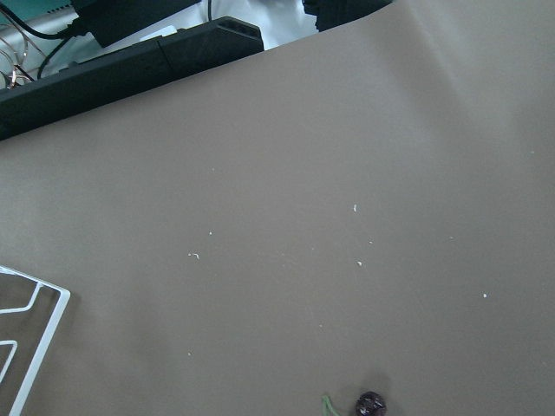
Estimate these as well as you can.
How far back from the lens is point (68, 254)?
40.3cm
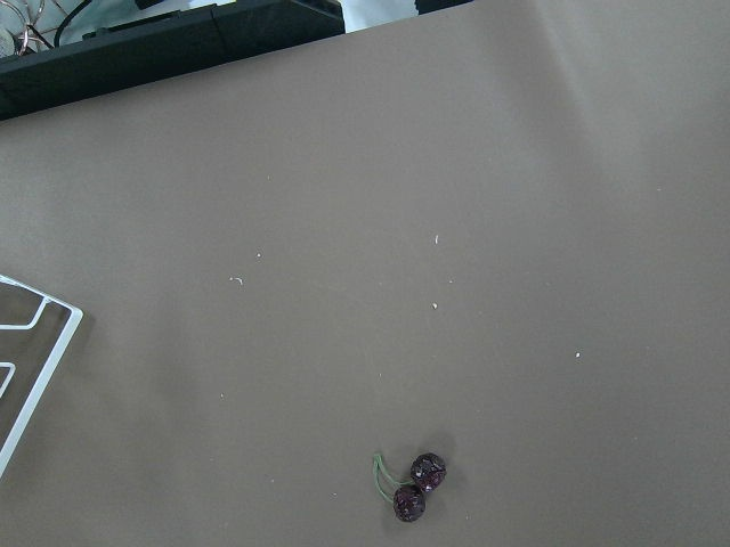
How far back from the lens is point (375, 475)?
40.0cm
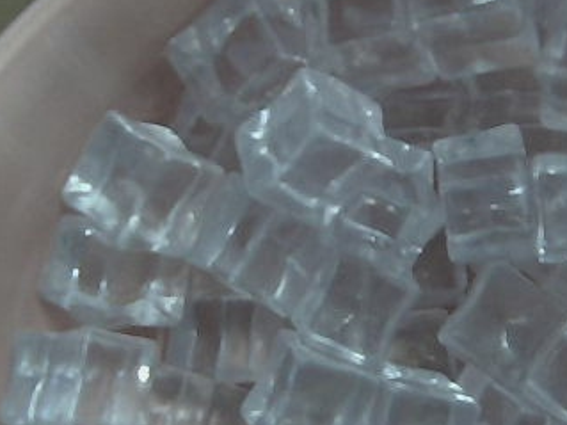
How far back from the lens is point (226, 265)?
17.8cm
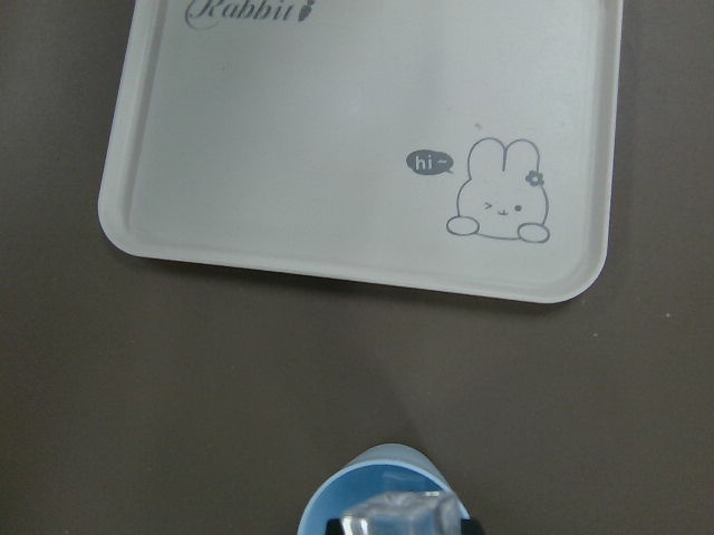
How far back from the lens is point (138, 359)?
31.9cm
